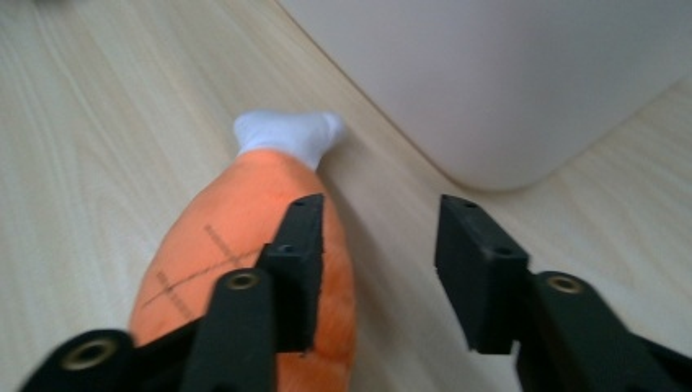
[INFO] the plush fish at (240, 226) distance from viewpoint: 0.118 meters.
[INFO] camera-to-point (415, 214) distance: 0.170 meters.
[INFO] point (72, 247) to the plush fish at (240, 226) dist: 0.114 meters.
